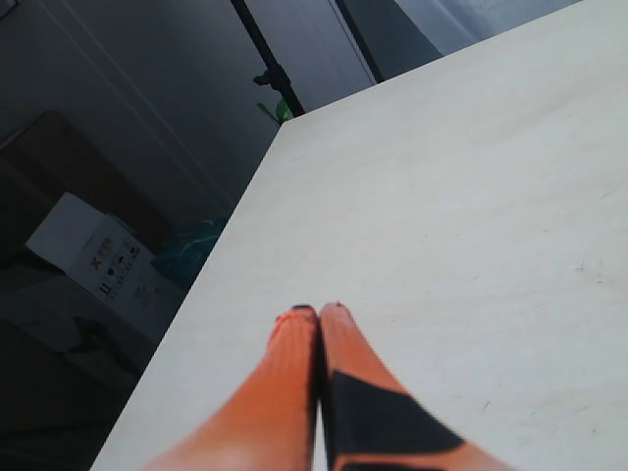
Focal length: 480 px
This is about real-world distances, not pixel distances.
Going straight from point (219, 60) to point (103, 223) covers 0.61m.
Going straight from point (230, 79) to point (521, 352) covers 1.34m.
The depth of point (219, 60) is 1.44m.
